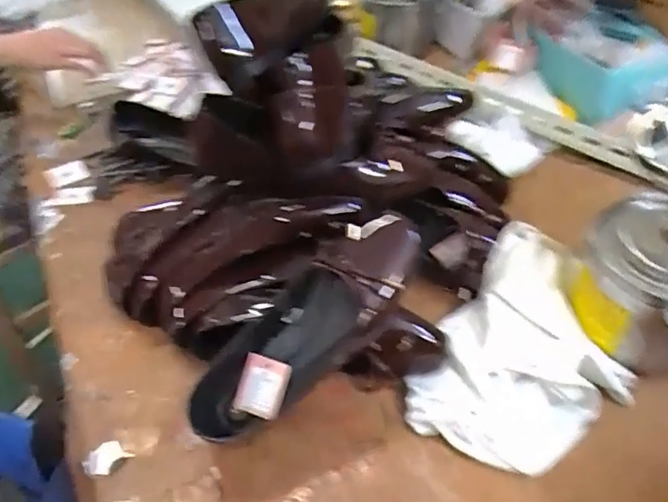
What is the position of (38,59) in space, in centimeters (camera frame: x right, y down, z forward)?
(-51.9, -33.6, 91.8)

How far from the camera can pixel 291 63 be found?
0.452 m

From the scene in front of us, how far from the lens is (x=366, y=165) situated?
0.524 metres

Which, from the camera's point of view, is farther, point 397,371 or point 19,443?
point 19,443

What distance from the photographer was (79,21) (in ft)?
5.082

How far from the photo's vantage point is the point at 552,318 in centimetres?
49.7

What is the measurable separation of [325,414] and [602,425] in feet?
0.809

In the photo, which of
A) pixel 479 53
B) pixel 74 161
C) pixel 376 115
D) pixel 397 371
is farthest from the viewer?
pixel 479 53

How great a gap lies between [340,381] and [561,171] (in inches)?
17.57

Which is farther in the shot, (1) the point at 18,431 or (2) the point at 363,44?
(1) the point at 18,431

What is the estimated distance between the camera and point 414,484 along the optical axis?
0.436 metres

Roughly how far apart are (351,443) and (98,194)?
53.5 cm

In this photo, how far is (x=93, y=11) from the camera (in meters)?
1.528

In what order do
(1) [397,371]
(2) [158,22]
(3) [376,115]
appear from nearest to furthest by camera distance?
(1) [397,371], (3) [376,115], (2) [158,22]

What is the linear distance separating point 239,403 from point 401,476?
154 millimetres

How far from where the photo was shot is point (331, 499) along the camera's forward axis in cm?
43.4

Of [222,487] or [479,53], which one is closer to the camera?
[222,487]

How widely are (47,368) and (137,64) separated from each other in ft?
3.035

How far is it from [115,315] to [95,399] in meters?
0.095

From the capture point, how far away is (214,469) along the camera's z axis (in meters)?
0.455

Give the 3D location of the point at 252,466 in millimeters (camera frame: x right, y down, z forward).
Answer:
(-72, 189, 457)

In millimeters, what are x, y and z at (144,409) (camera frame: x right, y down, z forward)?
(-182, 153, 501)

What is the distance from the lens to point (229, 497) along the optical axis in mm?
440
